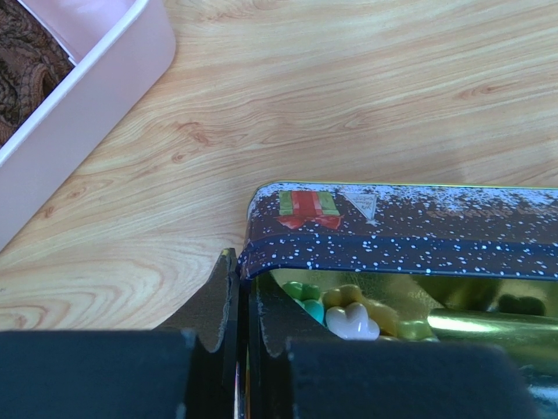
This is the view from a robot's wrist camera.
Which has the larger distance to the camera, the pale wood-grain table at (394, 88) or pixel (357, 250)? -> The pale wood-grain table at (394, 88).
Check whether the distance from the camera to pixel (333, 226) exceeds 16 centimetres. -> No.
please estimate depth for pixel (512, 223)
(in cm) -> 11 centimetres.
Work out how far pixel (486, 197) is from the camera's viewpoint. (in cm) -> 13 centimetres.
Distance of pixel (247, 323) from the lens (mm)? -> 85 millimetres.
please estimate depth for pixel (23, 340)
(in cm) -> 3 centimetres.
